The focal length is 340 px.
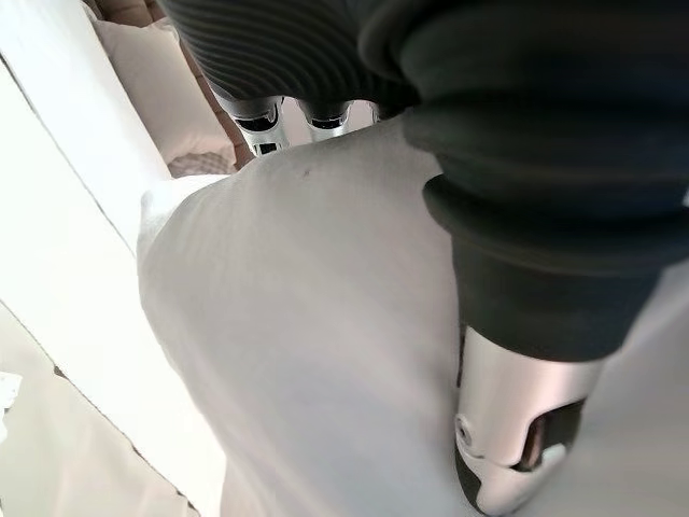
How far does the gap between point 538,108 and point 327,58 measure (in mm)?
44

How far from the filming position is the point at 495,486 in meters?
0.086

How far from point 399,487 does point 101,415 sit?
689mm

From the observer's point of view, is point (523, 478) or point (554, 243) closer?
point (554, 243)

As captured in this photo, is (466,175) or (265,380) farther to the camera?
(265,380)

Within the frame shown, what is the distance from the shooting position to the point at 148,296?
128 mm

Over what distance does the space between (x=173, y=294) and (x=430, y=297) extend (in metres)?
0.091

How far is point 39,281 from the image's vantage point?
1.810ft

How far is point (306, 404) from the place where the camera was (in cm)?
10.2

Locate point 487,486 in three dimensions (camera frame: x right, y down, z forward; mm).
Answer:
(35, 54, 88)

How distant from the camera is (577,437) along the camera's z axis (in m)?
0.080

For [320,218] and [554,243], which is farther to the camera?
[320,218]

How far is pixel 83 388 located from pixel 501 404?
2.329 feet

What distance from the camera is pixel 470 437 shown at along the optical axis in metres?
0.087

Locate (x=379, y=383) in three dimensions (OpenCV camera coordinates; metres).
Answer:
(0.007, 0.030, 0.095)

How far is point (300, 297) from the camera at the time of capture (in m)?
0.100

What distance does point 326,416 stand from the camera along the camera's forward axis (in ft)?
0.329

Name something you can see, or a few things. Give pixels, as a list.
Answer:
- white cloth (323, 346)
